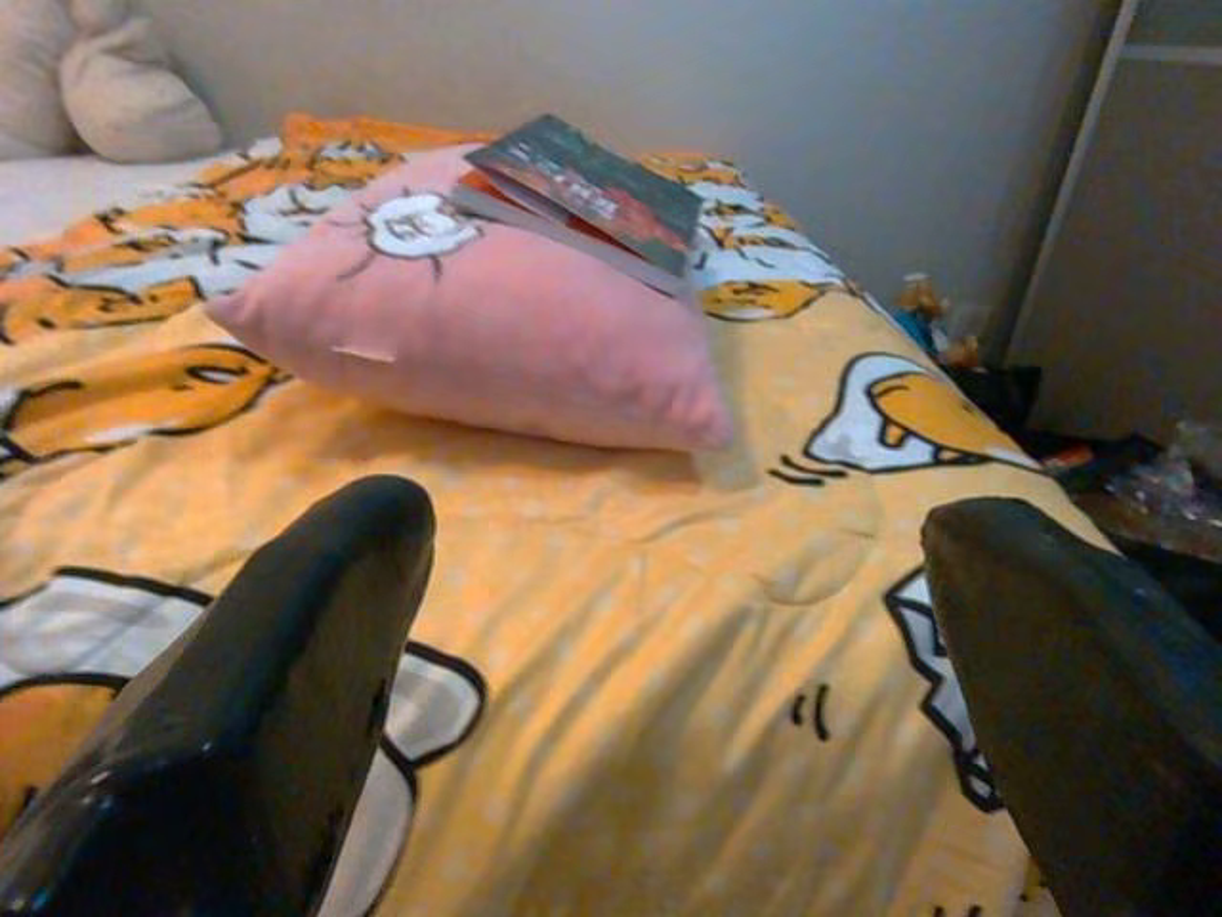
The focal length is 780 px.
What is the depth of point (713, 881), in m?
0.36
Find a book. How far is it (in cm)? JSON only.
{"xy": [545, 180], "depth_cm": 47.4}
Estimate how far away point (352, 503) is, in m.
0.09
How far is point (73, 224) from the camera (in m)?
0.86
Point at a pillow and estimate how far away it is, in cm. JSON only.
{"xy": [413, 306], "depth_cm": 38.4}
